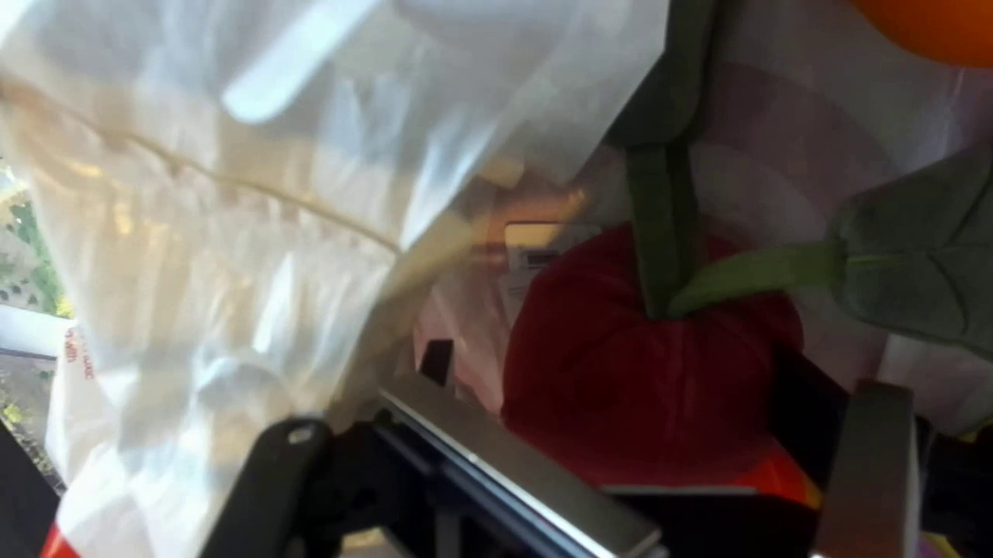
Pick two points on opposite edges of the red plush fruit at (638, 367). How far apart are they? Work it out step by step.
Actual span ≈ 7.2 cm
Edge pixels: (519, 314), (768, 425)
Apparent span = √((768 - 519)² + (425 - 314)²) = 273 px
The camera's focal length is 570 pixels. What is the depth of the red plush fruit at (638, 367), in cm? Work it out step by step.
Depth = focal length × actual span / apparent span = 570 × 7.2 / 273 = 15.0 cm
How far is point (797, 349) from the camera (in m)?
0.159
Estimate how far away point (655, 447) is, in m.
0.144
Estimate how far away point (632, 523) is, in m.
0.073
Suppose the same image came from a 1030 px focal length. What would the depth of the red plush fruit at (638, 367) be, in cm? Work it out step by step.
Depth = focal length × actual span / apparent span = 1030 × 7.2 / 273 = 27.2 cm
